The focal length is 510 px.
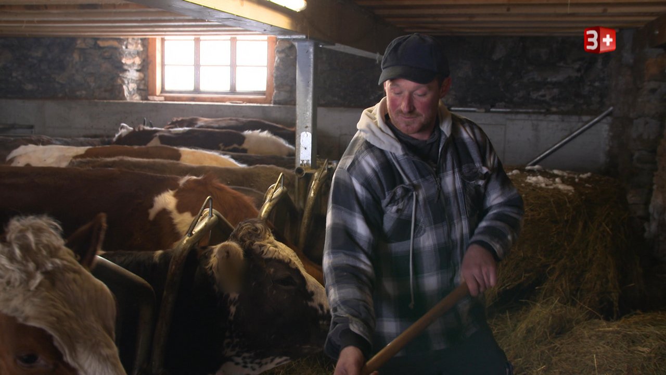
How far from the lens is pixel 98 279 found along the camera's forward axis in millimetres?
1465

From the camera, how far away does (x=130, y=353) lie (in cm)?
169

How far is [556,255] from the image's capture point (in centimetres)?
388

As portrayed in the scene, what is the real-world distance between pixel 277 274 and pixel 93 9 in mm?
3674

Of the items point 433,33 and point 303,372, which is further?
point 433,33

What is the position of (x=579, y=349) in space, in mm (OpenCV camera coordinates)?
(1559, 1020, 3225)

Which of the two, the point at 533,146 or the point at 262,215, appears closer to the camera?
the point at 262,215

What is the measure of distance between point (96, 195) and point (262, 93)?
20.3 feet

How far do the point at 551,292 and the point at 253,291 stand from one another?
2689 millimetres

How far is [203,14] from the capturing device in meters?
2.41

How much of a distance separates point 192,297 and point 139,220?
930 millimetres

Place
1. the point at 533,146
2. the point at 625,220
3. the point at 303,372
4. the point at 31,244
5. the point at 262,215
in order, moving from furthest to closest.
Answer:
1. the point at 533,146
2. the point at 625,220
3. the point at 303,372
4. the point at 262,215
5. the point at 31,244

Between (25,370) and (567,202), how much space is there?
13.0ft

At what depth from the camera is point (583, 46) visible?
6434 mm

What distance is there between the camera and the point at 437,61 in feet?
4.59

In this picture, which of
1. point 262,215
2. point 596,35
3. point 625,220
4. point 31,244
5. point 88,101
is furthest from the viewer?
point 88,101

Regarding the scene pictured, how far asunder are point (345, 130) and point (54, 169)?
457cm

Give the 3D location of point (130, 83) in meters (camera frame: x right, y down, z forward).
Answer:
(-3.50, -1.79, 8.82)

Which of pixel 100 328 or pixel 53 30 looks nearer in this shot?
pixel 100 328

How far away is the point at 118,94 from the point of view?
28.3 ft

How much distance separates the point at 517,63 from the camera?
6660 mm

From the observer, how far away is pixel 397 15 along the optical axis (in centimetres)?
461

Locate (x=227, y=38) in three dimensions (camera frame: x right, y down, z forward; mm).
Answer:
(-1802, -2549, 8734)
